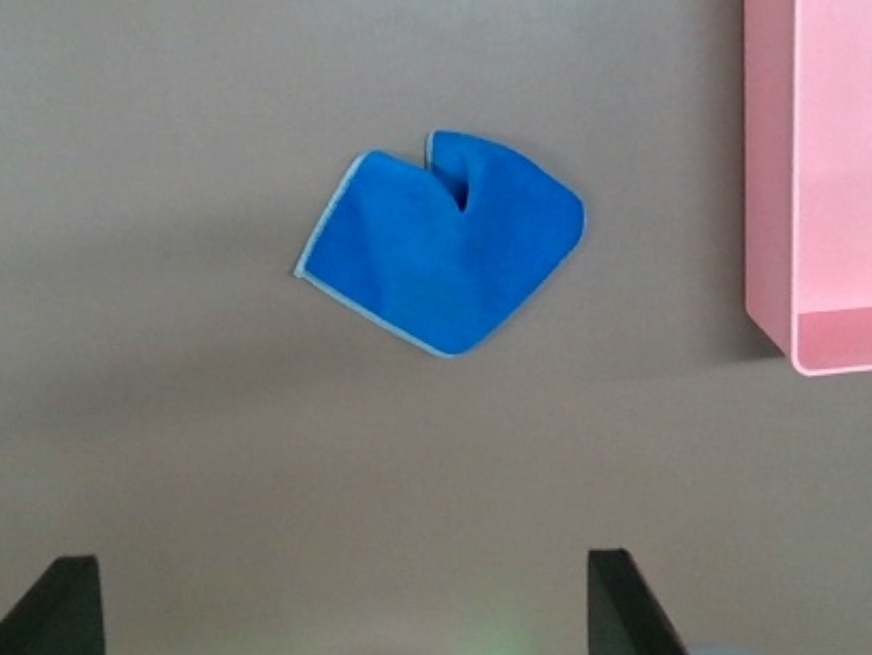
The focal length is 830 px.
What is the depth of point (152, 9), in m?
0.597
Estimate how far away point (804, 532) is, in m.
0.697
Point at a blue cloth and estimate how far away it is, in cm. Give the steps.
Position in the image: (433, 250)
Endpoints: (344, 178), (536, 289)
Size in the image = sqrt((536 - 344)**2 + (289 - 178)**2) = 222 px
Actual size ~ 17.0 cm
Depth = focal length * actual size / size in the image = 830 * 17.0 / 222 = 63.6 cm
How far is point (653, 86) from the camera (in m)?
0.611
